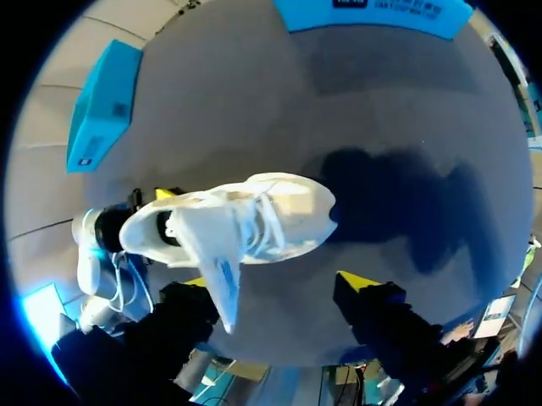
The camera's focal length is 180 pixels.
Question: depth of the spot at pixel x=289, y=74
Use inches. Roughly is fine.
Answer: 8 in

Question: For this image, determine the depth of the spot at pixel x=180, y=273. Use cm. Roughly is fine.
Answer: 30 cm

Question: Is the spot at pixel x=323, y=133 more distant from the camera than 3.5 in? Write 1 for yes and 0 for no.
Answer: 1

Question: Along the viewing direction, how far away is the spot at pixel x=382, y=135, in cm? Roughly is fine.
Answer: 19 cm

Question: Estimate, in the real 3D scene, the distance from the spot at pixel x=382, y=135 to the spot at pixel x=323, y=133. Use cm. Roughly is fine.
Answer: 8 cm

